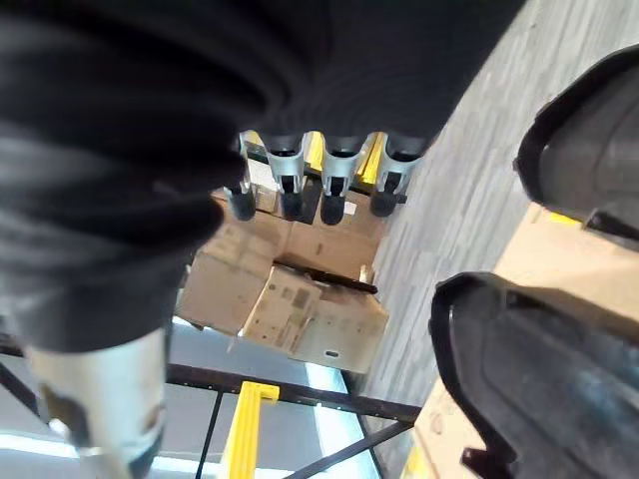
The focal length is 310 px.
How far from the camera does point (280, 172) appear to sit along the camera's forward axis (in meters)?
0.173

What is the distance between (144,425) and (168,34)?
0.367 feet

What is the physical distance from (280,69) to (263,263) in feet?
4.200

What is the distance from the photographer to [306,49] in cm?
6.5

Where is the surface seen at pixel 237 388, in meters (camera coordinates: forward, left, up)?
(0.718, 0.150, -0.307)

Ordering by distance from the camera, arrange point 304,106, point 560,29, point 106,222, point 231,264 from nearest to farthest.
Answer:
1. point 106,222
2. point 304,106
3. point 560,29
4. point 231,264

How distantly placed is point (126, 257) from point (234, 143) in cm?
3.4

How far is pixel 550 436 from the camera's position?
0.175 metres

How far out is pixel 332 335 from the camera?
1.293 meters

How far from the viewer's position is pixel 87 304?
0.063m

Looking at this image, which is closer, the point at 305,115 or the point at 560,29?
the point at 305,115

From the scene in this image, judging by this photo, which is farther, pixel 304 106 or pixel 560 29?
pixel 560 29

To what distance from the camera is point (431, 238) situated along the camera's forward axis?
120.8 cm

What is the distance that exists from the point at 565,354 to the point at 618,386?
27 mm

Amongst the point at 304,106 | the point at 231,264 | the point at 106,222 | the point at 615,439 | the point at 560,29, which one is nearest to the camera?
the point at 106,222

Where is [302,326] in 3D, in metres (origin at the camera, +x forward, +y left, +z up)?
(1.272, 0.006, -0.296)

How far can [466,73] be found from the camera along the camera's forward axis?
78mm

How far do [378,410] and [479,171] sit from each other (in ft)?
2.640

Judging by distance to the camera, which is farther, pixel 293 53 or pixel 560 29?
pixel 560 29

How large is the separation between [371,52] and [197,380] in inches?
29.24

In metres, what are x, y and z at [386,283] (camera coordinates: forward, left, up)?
(1.436, -0.380, -0.139)

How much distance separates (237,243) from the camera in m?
1.344

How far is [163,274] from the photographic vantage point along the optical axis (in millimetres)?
68
